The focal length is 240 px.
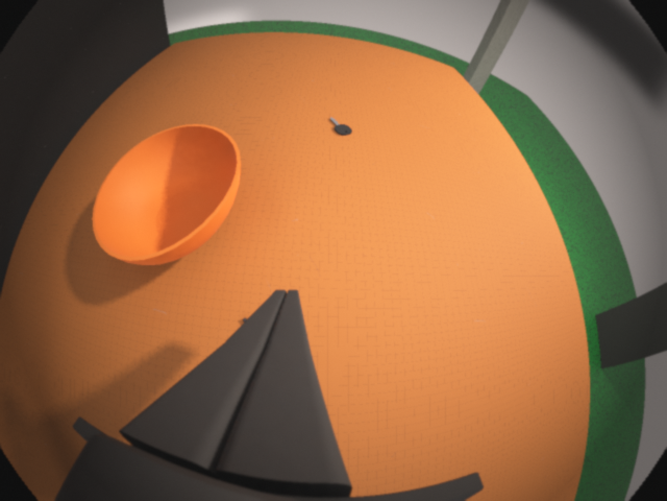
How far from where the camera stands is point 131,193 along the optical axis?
0.18 meters

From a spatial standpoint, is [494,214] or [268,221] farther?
[494,214]

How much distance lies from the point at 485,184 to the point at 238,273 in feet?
1.16

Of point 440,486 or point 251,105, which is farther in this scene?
point 251,105

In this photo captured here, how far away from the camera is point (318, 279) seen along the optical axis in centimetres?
20.6

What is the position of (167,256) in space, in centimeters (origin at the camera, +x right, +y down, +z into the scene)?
(-11.6, 0.4, 14.0)

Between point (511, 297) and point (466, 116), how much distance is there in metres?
0.39

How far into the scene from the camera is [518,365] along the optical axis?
192 millimetres

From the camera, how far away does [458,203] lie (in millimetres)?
276

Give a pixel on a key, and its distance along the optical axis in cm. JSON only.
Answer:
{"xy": [341, 128], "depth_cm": 29.7}

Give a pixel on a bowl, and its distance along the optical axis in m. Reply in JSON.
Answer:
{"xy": [167, 195], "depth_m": 0.213}

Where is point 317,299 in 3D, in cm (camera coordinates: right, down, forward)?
(-1.4, 4.1, 19.8)

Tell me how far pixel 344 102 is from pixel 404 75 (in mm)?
254

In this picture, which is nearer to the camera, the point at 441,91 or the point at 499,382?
the point at 499,382

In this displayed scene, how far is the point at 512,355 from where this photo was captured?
19.7cm

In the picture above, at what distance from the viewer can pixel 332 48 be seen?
472mm

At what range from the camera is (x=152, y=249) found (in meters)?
0.18

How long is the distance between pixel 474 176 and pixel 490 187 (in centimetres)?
3.1

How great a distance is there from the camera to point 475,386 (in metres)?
0.18
